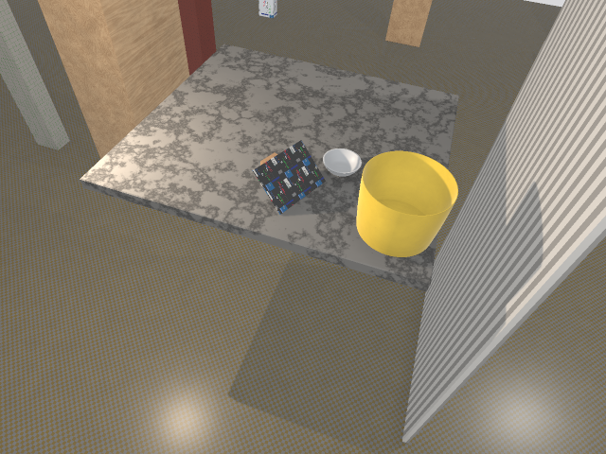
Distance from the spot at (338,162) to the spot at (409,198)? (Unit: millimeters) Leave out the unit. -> 198
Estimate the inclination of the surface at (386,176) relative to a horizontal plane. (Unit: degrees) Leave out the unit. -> 86
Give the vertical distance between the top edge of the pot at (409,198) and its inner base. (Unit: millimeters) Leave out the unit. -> 129
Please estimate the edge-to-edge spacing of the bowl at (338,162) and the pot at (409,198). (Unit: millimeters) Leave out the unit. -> 75
